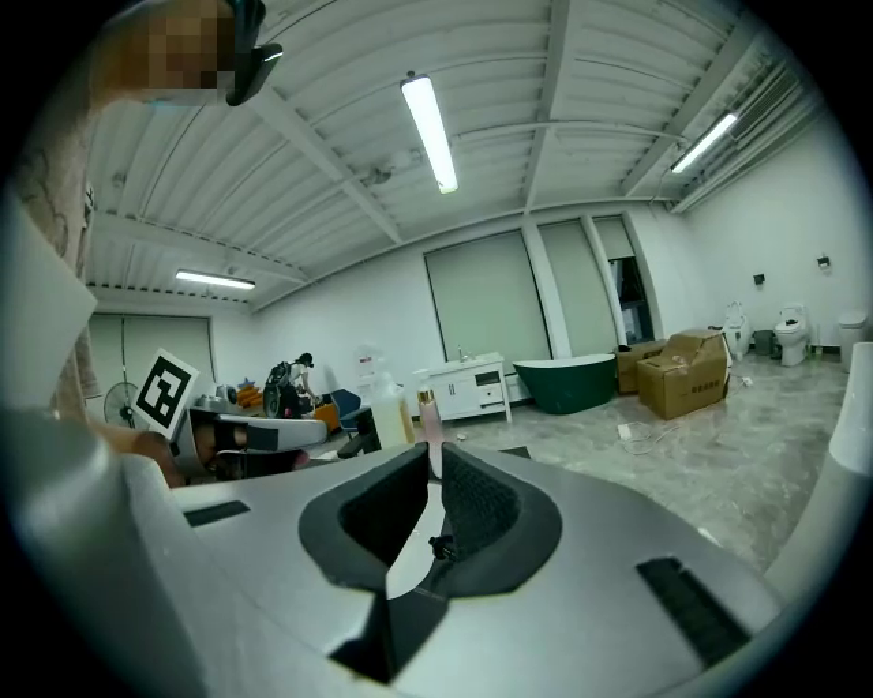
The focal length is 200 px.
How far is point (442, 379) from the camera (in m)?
2.425
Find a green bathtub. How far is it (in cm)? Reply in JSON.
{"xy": [599, 381], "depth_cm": 190.7}
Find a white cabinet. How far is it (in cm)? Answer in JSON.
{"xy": [467, 389], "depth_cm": 239.6}
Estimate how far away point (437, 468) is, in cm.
43.8
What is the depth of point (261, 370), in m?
3.708
